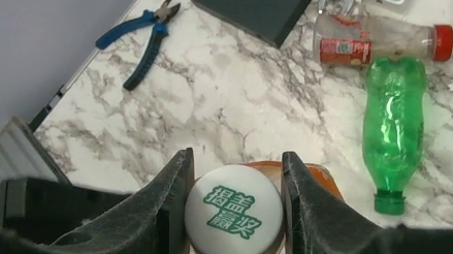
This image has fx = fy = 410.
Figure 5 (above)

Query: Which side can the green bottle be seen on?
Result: right
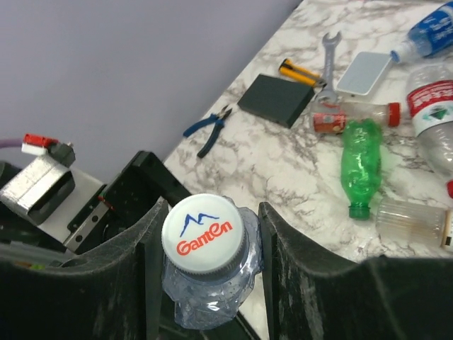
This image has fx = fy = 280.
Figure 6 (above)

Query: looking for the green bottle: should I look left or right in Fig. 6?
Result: right
